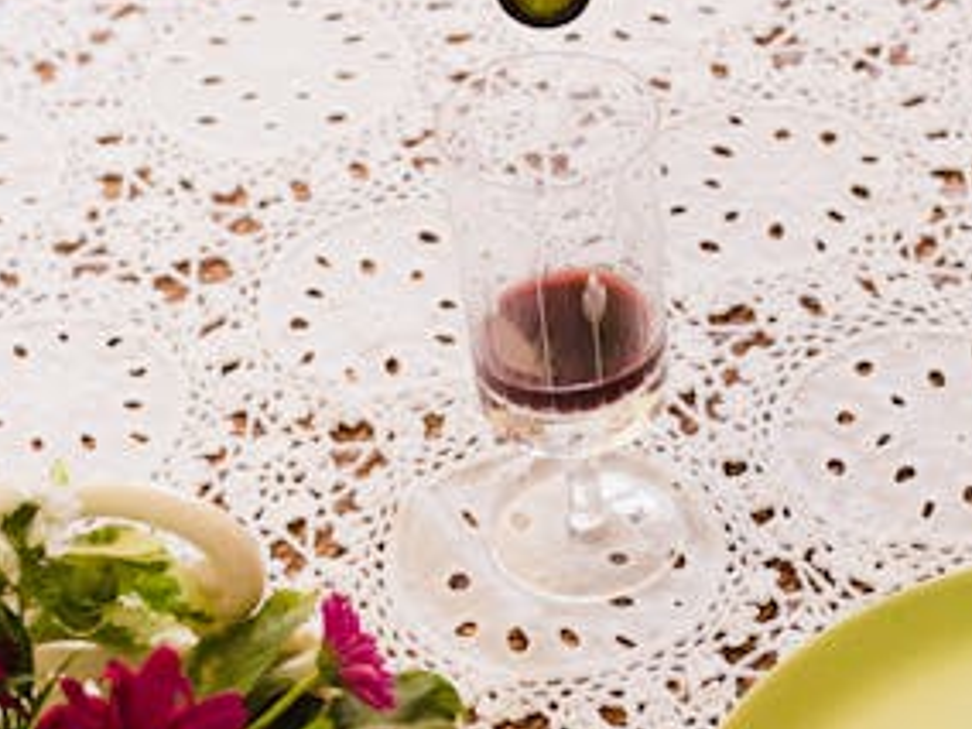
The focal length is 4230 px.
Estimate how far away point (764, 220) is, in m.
1.323
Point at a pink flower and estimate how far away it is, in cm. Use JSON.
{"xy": [159, 723], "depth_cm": 98.8}
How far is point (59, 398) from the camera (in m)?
1.291
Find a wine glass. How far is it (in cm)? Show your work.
Pixel: (563, 313)
Endpoints: (535, 53), (597, 593)
Span in pixels = sqrt((597 - 535)**2 + (593 - 53)**2) = 544 px
Real span ~ 15.2 cm
Depth = focal length * real span / span in pixels = 4230 * 15.2 / 544 = 118.2 cm
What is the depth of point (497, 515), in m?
1.228
